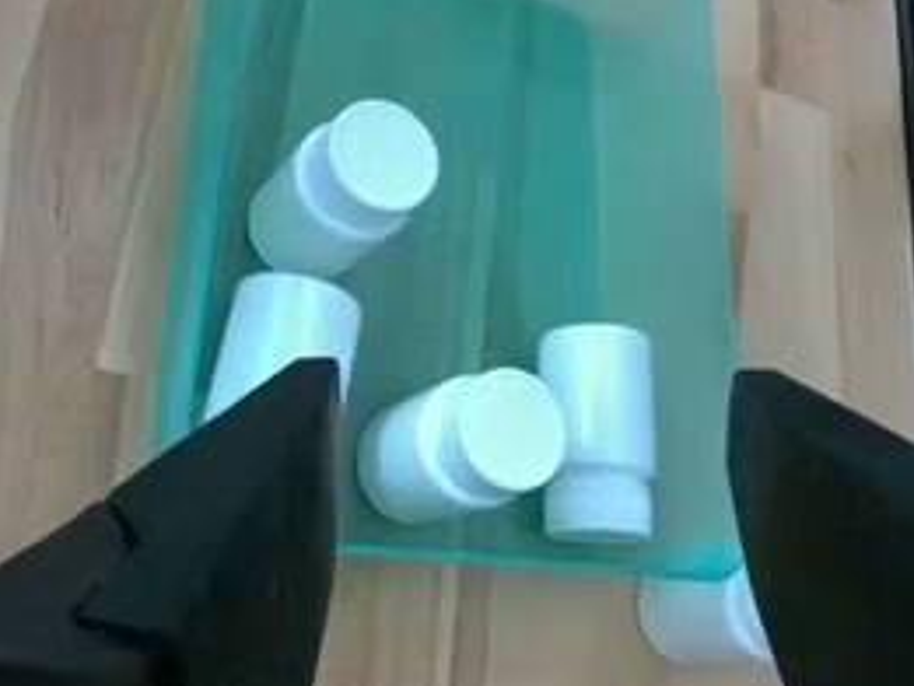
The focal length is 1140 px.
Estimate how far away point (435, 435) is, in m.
0.34
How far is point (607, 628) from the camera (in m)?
0.40
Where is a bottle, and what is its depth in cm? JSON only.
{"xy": [344, 190], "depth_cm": 33.1}
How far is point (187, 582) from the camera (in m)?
0.07
